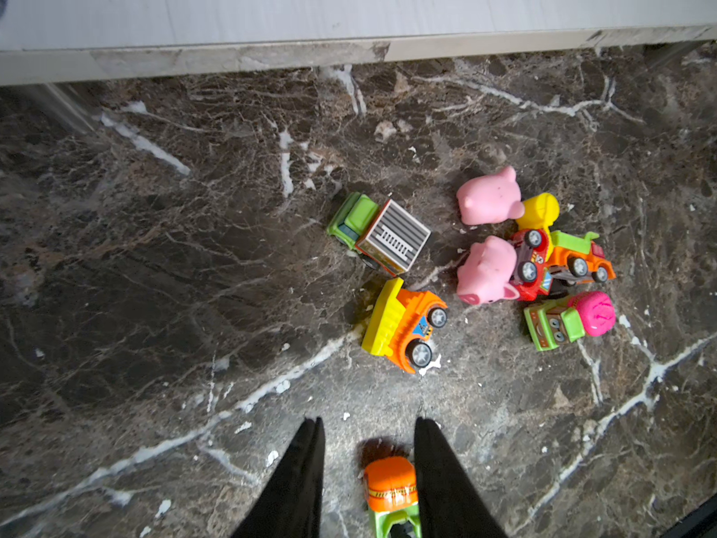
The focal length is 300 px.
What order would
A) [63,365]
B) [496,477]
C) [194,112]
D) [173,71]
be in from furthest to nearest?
[496,477] → [194,112] → [63,365] → [173,71]

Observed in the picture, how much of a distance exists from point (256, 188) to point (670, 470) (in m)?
0.383

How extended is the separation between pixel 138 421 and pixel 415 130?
9.00 inches

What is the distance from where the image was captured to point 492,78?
22.8 cm

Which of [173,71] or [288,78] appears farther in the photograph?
[288,78]

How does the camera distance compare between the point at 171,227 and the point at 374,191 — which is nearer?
the point at 171,227

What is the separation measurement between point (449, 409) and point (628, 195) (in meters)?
0.236

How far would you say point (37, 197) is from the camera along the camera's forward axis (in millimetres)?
156

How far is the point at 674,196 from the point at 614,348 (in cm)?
15.4

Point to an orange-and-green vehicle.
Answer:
(392,488)

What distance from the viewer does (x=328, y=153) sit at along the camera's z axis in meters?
0.193

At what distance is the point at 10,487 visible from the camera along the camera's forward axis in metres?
0.147

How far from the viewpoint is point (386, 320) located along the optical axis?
0.168m

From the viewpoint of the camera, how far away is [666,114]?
274 millimetres

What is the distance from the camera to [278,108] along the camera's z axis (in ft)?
0.613

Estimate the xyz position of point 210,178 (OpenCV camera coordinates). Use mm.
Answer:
(-85, -49, 175)

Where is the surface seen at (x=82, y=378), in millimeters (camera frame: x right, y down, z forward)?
(-136, 51, 155)

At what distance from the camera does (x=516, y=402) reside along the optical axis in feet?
0.701

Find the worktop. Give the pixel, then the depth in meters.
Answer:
[157,279], 0.166 meters
